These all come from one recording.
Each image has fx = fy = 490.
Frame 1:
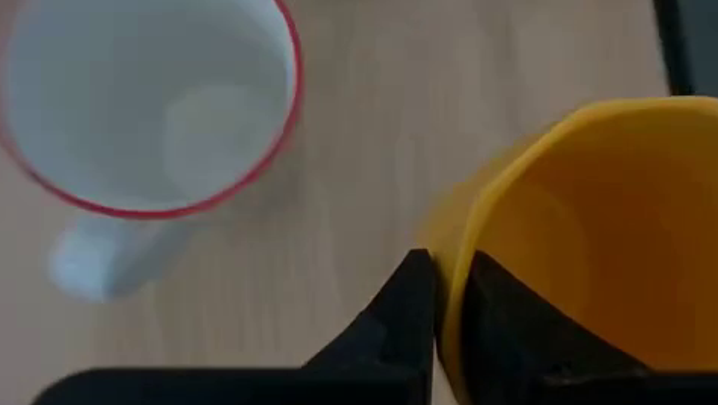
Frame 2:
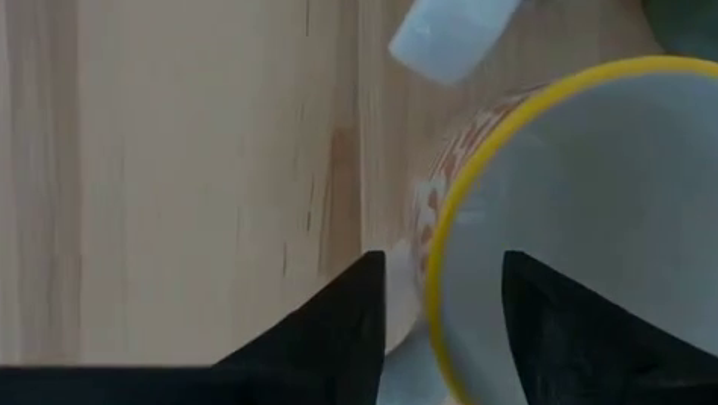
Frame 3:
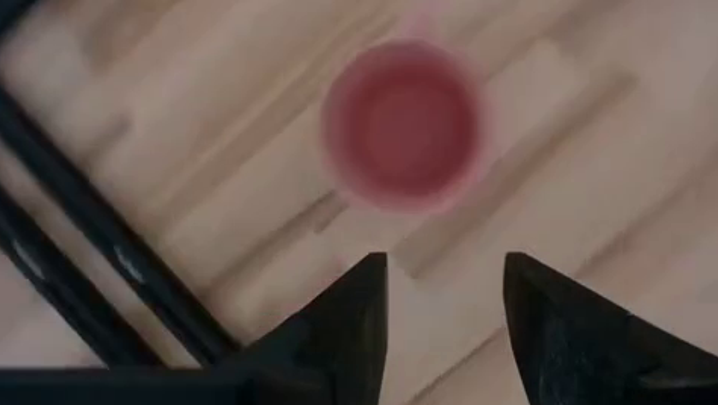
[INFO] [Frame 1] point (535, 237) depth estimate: 6.0 inches
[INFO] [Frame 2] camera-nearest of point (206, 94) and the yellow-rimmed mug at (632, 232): the yellow-rimmed mug at (632, 232)
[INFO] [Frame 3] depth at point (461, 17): 12.6 inches
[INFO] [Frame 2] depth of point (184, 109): 8.8 inches
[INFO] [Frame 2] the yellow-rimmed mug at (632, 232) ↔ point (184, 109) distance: 7.4 inches
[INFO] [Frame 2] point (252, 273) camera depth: 9.4 inches
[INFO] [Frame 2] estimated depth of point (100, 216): 9.1 inches
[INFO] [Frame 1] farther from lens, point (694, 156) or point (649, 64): point (649, 64)
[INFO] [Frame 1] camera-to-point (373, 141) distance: 10.5 inches
